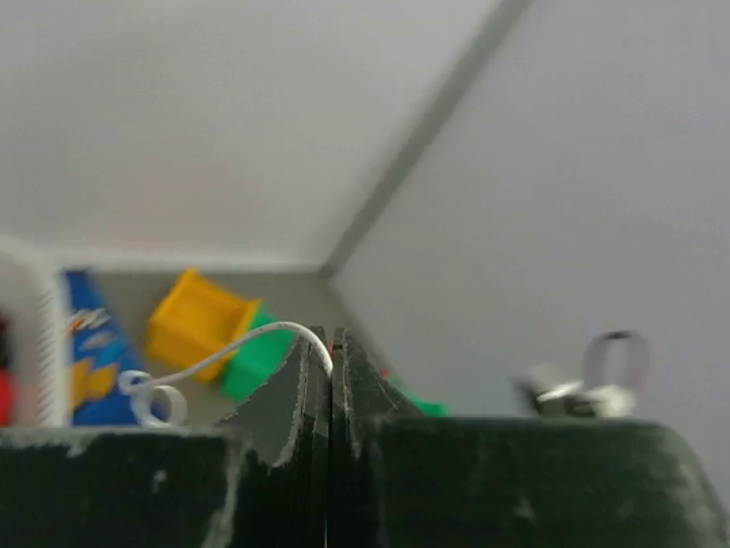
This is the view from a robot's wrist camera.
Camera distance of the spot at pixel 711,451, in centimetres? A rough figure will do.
74
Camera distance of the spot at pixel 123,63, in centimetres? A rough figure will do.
65
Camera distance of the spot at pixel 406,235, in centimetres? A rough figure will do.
110
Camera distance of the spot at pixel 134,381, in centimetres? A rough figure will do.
68
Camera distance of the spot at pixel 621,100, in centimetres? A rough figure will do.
83
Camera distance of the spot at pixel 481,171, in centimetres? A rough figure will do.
99
